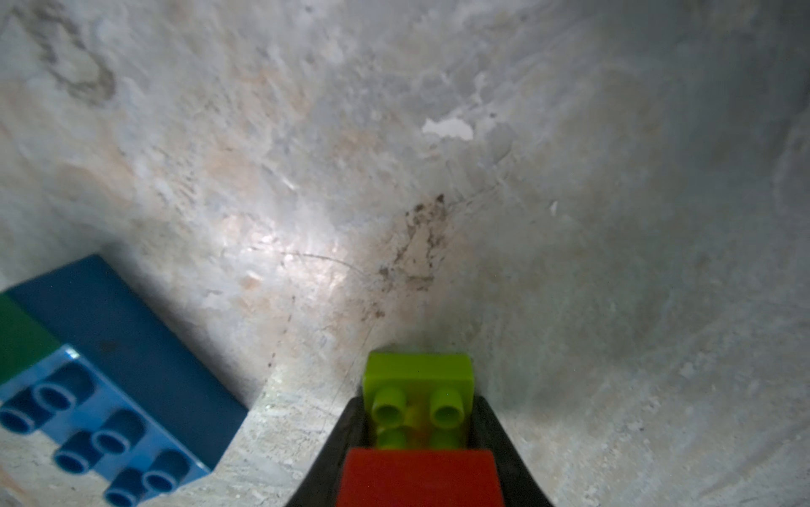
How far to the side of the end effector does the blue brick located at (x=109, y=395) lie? 75 millimeters left
